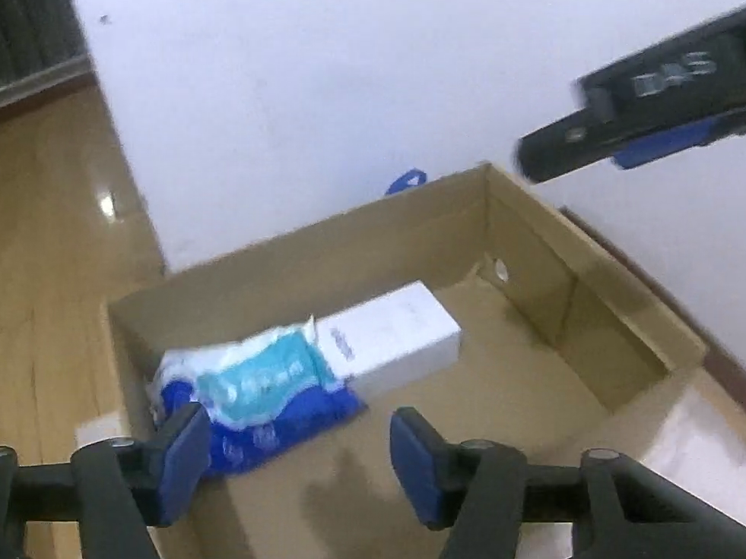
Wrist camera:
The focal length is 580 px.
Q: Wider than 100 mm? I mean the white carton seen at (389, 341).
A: no
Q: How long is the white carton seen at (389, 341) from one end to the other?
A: approx. 89 mm
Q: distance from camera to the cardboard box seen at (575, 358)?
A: approx. 383 mm
